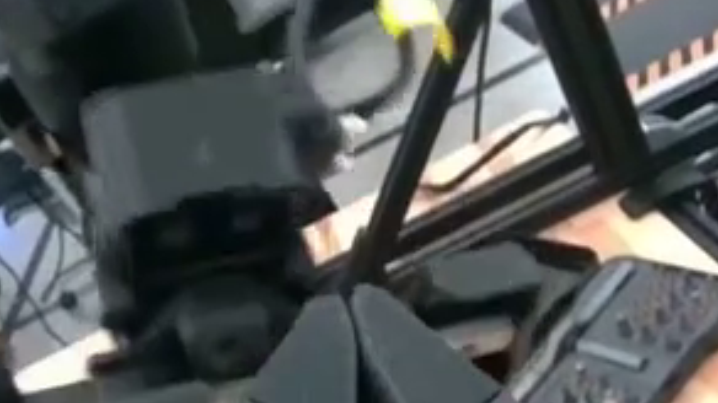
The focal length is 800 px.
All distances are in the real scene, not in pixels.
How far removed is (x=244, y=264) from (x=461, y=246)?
44.6 centimetres

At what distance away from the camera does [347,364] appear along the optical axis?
0.081 m

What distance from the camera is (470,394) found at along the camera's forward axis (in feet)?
0.247

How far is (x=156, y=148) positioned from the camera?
196mm

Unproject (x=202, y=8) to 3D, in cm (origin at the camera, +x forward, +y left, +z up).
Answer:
(96.2, 19.3, 23.7)

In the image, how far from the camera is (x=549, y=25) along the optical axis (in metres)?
0.573

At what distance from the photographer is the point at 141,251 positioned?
0.200 m

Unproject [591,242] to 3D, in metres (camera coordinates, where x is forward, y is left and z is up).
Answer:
(0.608, -0.169, -0.030)

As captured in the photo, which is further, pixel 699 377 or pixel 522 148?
pixel 522 148

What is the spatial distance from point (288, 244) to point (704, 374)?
0.347m

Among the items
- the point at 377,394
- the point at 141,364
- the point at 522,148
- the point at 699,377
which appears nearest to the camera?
the point at 377,394

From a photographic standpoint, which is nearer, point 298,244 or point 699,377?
point 298,244

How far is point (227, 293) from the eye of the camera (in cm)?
21.5

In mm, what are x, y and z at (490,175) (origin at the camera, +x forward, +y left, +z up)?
(737, -116, 24)

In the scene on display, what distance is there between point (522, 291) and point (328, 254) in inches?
20.81

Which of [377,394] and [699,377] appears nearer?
[377,394]

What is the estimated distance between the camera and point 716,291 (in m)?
0.496

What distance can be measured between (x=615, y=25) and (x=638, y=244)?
2.169 metres

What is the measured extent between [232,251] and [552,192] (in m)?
0.484

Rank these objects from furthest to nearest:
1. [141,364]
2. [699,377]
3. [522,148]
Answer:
[522,148], [699,377], [141,364]

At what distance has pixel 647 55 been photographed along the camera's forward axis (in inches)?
92.39

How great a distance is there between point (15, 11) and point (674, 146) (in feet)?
1.735

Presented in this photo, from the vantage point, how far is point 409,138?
1.975 feet
